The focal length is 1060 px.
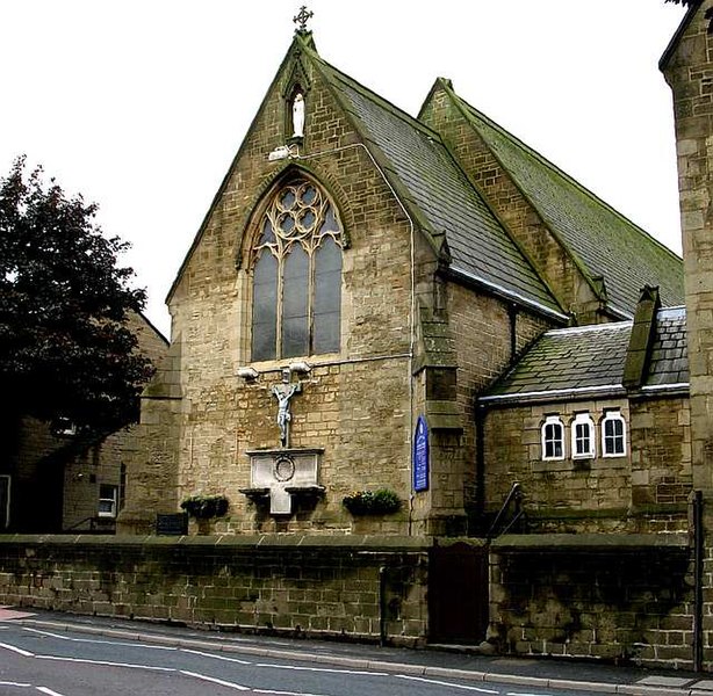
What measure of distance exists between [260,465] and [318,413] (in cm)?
183

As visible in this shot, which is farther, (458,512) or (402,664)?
(458,512)

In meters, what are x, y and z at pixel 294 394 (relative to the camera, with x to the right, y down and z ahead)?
(-1.40, 1.06, 23.88)

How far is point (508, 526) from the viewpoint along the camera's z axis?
854 inches

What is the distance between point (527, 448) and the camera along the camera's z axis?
22469mm

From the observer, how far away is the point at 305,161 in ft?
81.5

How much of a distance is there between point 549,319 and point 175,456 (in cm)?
984

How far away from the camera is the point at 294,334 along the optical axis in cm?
2453

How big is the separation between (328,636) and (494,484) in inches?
236

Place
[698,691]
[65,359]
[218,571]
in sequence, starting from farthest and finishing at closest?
[65,359], [218,571], [698,691]

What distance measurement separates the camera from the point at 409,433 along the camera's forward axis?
2194 cm

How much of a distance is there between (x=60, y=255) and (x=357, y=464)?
1371 centimetres

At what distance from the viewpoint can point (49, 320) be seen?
30344 mm

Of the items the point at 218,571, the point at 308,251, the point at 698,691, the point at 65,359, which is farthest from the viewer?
the point at 65,359

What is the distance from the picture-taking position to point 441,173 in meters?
28.7

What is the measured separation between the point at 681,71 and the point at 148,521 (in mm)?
15198

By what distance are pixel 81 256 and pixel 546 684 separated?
22.1 metres

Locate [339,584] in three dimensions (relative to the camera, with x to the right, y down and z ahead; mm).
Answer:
(-291, 4088, 18312)

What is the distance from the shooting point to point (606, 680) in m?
14.1

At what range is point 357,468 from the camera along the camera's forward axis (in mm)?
22609

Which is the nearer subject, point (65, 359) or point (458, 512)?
point (458, 512)

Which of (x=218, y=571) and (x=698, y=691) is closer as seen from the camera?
(x=698, y=691)

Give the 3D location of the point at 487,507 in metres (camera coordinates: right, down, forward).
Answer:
(2.80, 3.42, 22.70)
